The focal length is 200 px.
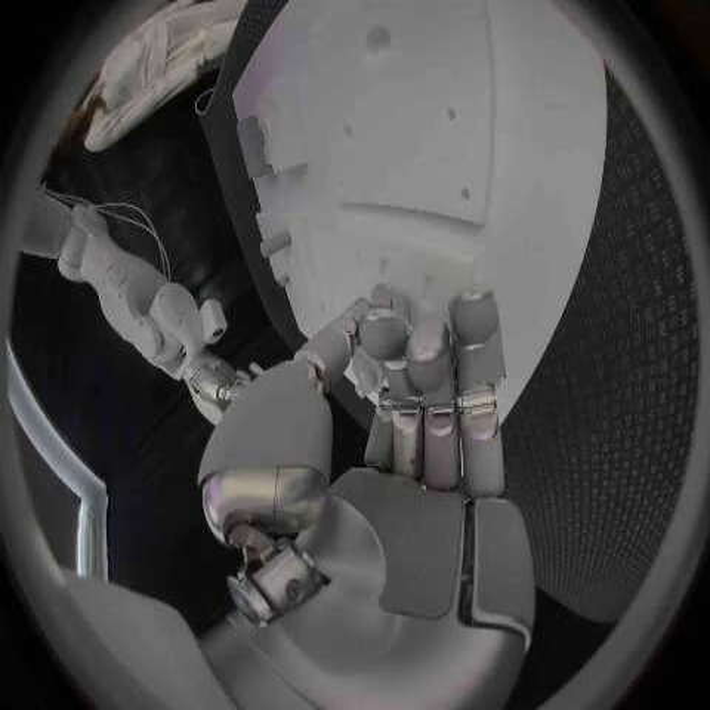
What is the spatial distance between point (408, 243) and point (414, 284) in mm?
23

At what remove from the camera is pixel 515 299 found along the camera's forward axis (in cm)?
8.6

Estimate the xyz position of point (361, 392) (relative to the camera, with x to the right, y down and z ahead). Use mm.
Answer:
(4, 40, 264)

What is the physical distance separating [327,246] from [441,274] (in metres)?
0.12

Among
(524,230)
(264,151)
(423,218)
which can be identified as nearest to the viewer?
(524,230)

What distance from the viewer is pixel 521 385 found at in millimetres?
104

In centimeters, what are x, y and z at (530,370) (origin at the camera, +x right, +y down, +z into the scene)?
(10.4, 0.8, 9.5)

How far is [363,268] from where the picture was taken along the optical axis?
0.519 ft

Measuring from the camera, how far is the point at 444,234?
0.10m

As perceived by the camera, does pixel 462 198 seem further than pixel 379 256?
No

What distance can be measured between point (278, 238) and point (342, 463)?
2.133ft

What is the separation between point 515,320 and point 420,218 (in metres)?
0.07

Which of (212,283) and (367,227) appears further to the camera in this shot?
(212,283)

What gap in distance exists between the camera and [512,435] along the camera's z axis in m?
0.13

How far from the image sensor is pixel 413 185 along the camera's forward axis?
0.09 meters

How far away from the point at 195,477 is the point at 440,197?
1237 mm

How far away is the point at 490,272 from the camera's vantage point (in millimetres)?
91

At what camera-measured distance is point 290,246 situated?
228mm

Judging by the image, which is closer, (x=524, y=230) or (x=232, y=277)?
(x=524, y=230)

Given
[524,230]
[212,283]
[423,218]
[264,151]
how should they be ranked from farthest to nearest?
[212,283] → [264,151] → [423,218] → [524,230]

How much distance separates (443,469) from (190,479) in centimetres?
122.5

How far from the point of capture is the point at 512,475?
0.476 ft

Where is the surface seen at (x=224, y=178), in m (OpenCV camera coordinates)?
(-0.339, -0.358, 0.364)
